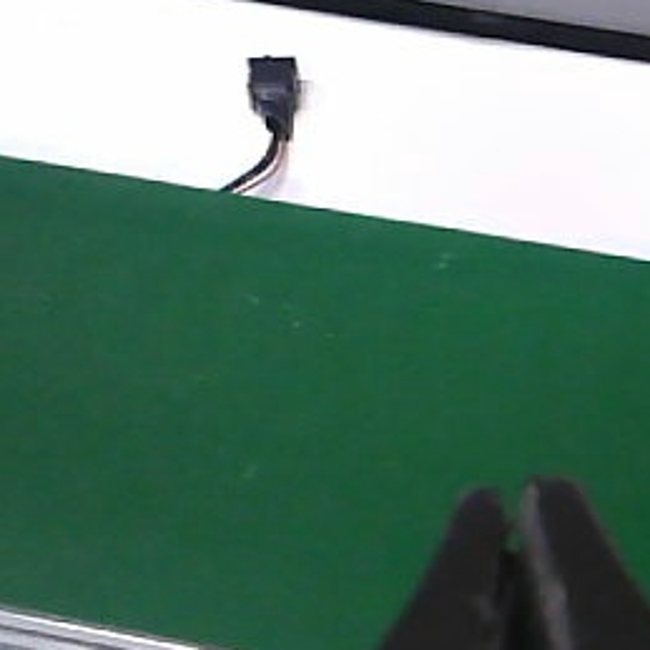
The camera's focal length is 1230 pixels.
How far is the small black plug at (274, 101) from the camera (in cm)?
55.0
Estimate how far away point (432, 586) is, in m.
0.09
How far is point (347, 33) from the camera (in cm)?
56.3
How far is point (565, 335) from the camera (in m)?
0.37
